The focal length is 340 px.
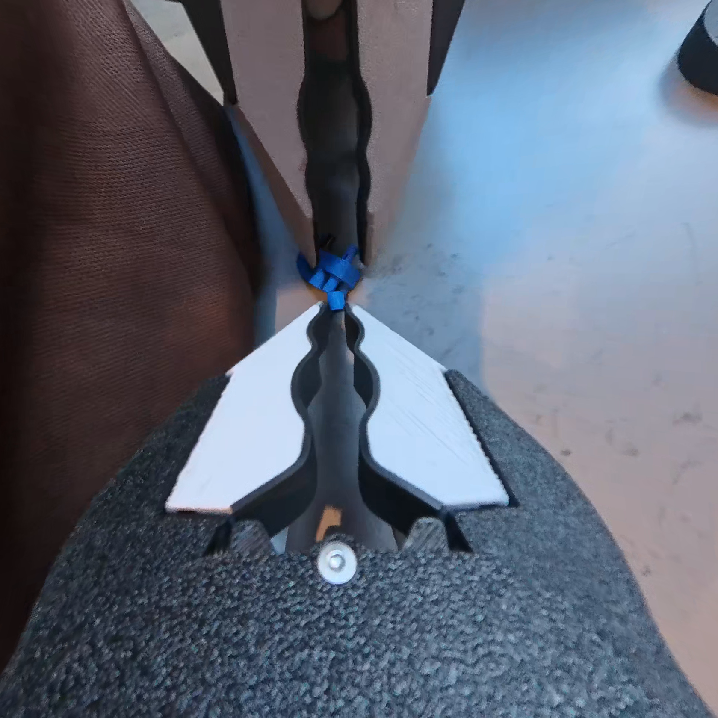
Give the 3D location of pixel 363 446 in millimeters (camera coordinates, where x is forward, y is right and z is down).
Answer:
(77, 1, 19)

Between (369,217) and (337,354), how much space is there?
60mm

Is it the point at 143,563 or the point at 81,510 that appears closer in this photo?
the point at 143,563

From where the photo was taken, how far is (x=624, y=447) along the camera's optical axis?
129mm

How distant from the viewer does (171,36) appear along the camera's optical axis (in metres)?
0.271

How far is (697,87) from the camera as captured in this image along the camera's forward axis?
0.471ft

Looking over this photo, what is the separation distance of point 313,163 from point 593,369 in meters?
0.161

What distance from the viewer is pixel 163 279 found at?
0.372 feet

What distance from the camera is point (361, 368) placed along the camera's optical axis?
10.6cm

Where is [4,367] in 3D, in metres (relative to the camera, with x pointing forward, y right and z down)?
(0.077, -0.084, 0.002)

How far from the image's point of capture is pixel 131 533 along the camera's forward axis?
0.192 feet

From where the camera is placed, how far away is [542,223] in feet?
0.485

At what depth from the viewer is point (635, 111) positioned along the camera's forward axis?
0.147 meters

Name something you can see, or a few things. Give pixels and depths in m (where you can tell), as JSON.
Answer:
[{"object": "pale scuffed table", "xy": [552, 243], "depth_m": 0.146}, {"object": "black ring", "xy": [716, 47]}]

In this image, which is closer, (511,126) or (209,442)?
(209,442)

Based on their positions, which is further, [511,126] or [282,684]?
[511,126]

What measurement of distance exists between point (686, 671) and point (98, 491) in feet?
0.620

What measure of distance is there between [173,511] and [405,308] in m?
0.118
